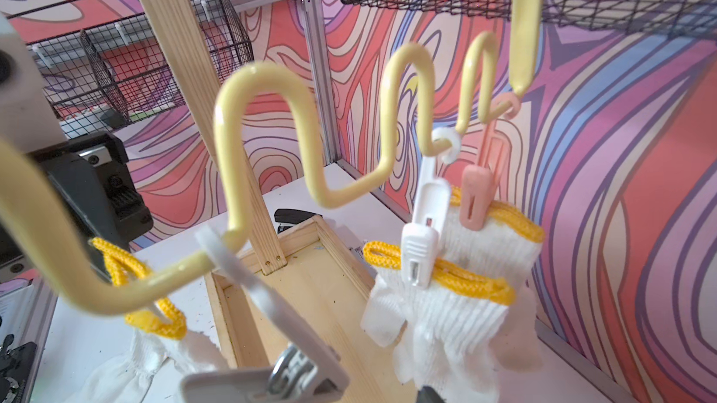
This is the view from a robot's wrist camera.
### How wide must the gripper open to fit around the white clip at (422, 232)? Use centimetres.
Just about 1.4 cm.

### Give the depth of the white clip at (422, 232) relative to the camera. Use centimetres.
Maybe 13.0 cm.

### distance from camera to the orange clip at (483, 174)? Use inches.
Roughly 6.1 in.

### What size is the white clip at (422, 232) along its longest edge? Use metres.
I make the white clip at (422, 232) about 0.051 m.

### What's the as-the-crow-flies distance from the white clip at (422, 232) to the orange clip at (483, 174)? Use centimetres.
That's roughly 5.5 cm.

